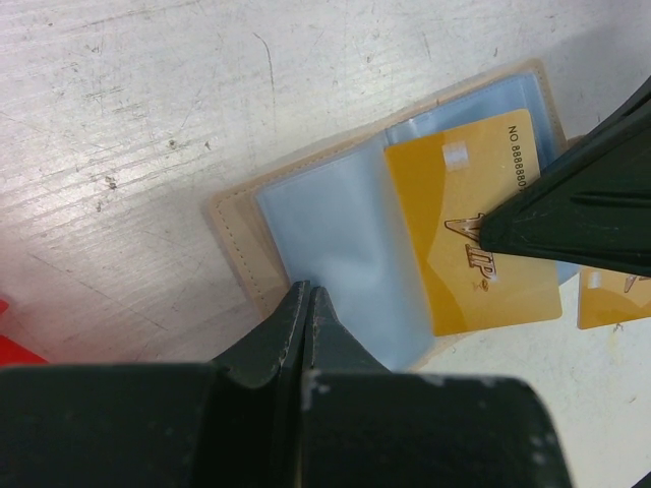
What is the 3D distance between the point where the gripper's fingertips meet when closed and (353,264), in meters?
0.021

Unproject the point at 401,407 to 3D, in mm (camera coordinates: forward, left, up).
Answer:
(31, -6, -12)

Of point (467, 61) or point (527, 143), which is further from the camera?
point (467, 61)

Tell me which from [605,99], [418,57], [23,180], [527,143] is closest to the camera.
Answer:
[23,180]

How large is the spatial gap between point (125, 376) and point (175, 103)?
12.3cm

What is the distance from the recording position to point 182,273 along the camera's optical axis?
0.462 ft

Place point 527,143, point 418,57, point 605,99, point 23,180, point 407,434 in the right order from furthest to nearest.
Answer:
1. point 605,99
2. point 418,57
3. point 527,143
4. point 23,180
5. point 407,434

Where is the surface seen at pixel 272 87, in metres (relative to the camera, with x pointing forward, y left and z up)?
(0.145, 0.019, 0.058)

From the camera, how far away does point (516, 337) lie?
0.649 feet

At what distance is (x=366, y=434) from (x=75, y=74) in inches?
5.58

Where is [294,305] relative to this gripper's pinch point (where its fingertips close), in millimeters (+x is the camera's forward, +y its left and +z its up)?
(-31, 4, 0)

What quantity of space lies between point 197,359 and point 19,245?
0.068m

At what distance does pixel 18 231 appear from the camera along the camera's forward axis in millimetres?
123

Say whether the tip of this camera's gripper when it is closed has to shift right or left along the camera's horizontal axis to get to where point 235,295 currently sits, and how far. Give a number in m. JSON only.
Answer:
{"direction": "left", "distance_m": 0.028}

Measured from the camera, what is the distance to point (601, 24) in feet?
0.641

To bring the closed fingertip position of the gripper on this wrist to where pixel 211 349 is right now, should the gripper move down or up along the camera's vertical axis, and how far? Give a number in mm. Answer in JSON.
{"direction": "down", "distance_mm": 20}

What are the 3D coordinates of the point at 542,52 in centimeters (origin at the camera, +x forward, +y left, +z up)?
(18.5, -10.3, 9.2)

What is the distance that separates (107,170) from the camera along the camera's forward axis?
0.129 metres

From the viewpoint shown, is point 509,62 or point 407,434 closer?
point 407,434

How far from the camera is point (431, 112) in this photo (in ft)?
0.540

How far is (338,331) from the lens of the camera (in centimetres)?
9.7

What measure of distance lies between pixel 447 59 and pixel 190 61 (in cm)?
10.4

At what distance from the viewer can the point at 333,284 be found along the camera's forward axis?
15.5 cm

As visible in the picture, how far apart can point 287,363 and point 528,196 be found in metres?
0.111

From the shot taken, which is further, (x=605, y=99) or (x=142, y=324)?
(x=605, y=99)

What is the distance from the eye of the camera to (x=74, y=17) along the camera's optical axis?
12.2 centimetres

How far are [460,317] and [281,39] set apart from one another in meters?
0.131
